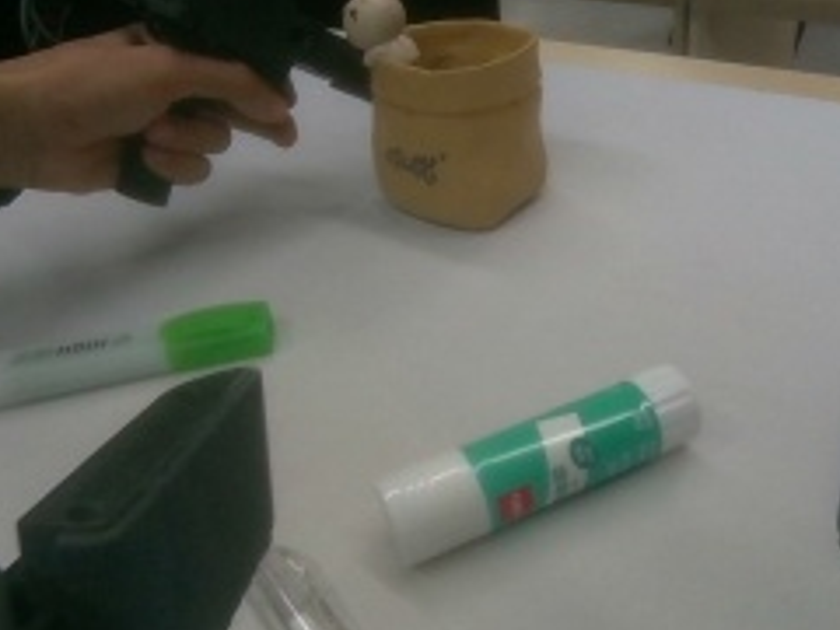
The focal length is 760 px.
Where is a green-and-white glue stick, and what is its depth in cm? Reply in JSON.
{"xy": [540, 460], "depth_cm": 21.2}
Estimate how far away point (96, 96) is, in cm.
30.8
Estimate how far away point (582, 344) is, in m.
0.28
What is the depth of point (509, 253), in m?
0.34
